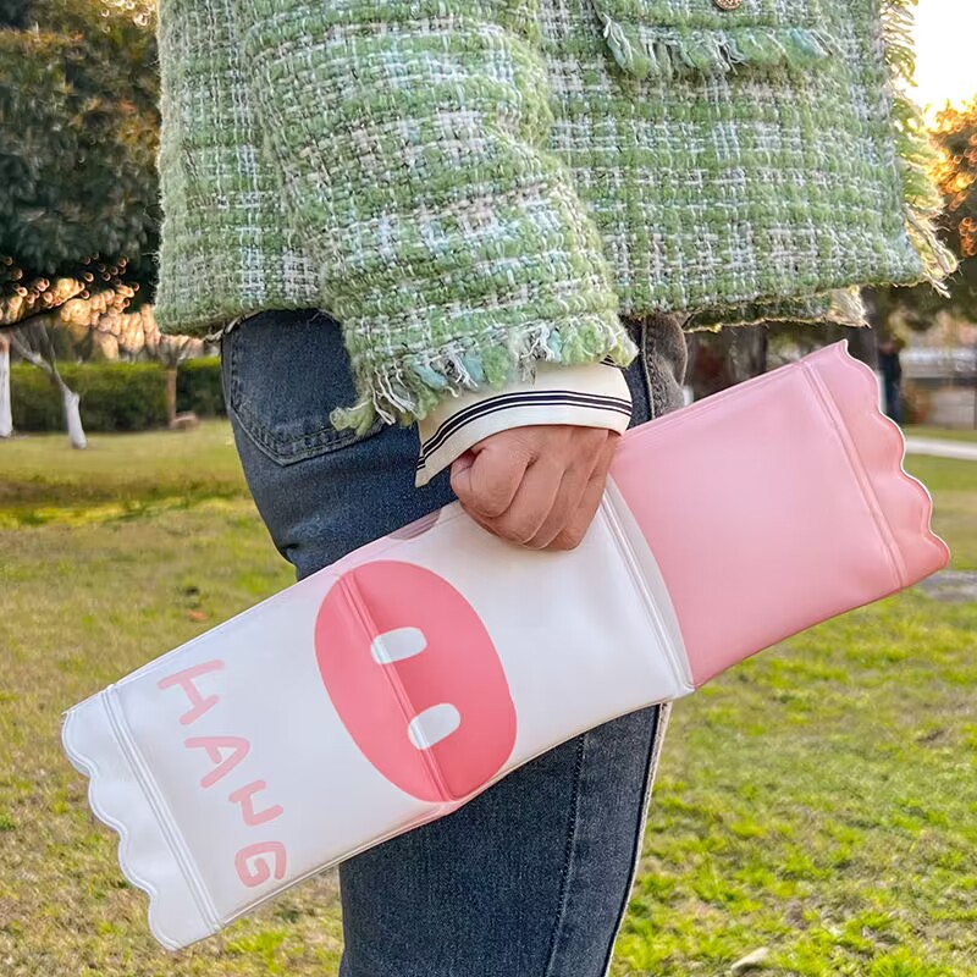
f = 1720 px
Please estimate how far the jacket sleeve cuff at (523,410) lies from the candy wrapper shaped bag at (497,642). 15.8cm
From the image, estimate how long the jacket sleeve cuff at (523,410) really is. 11.6cm
